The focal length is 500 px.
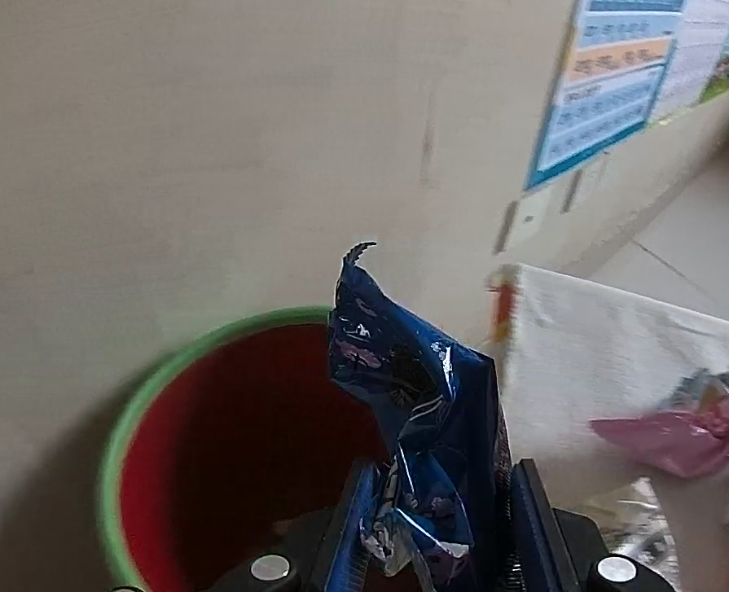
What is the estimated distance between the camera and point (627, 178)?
87.8cm

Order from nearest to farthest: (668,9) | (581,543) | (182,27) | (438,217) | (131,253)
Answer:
1. (581,543)
2. (182,27)
3. (131,253)
4. (438,217)
5. (668,9)

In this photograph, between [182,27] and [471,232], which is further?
[471,232]

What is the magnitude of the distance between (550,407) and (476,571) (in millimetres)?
257

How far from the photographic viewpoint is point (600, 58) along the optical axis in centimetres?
51.6

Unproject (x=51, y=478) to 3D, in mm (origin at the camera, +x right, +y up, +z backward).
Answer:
(-246, -127, -311)

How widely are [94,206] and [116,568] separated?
0.194 metres

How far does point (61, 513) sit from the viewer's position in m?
0.333

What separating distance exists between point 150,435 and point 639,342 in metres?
0.387

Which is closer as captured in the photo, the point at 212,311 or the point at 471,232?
the point at 212,311

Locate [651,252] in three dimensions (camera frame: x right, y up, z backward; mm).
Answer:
(725, 130, -1132)

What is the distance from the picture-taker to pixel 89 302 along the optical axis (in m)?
0.273

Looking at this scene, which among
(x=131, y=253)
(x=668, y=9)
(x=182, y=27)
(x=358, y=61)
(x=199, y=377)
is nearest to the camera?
(x=182, y=27)

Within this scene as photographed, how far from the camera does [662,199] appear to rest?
3.991ft

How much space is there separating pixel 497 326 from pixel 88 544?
0.423m

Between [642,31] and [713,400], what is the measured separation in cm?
53.0

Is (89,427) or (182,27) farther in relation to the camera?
(89,427)

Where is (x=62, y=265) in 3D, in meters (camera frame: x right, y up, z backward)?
(-0.171, 0.022, -0.245)

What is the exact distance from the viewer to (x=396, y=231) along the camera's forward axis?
46.3cm

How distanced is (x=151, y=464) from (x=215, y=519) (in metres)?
0.115

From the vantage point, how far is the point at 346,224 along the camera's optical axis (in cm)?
40.9

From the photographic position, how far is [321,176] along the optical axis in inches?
14.02

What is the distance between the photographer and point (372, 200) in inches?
16.22
